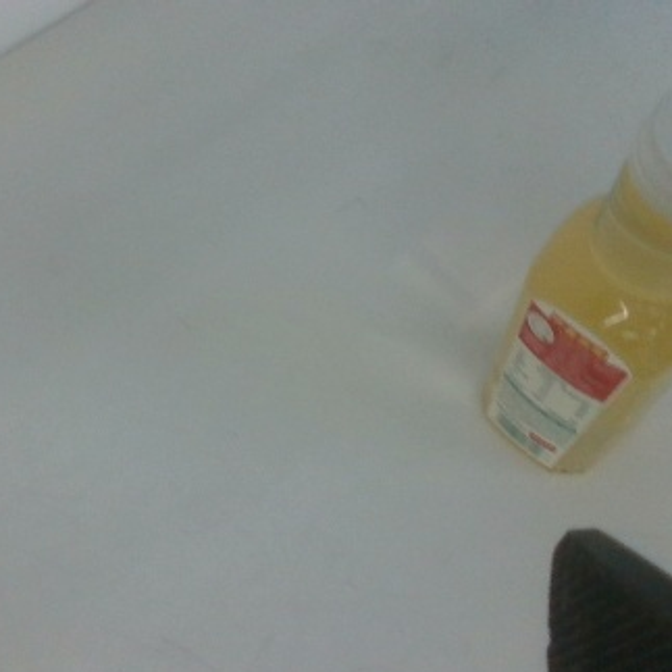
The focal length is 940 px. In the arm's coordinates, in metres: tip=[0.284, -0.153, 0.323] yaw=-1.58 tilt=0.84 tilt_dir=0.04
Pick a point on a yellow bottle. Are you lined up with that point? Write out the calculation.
Yellow bottle: at (627, 292)
Spot straight below the gripper: below the image
Gap right in the image ≈ 0.109 m
Gap up in the image ≈ 0.127 m
Image right, in the arm's axes = (cos(yaw), sin(yaw)) = (cos(-1.58), sin(-1.58)) = (-0.009, -1.000)
Image up, in the arm's axes = (-sin(yaw), cos(yaw)) = (1.000, -0.009)
Move = gap right × image right + gap up × image up = 0.109 × (-0.009, -1.000) + 0.127 × (1.000, -0.009) = (0.126, -0.110) m
New position = tip + move = (0.284, -0.153) + (0.126, -0.110) = (0.410, -0.263) m
Distance to move = √(0.126² + (-0.110)²) = 0.167 m
Lined up (within 0.02 m)? 0.167 ≥ 0.02, so no
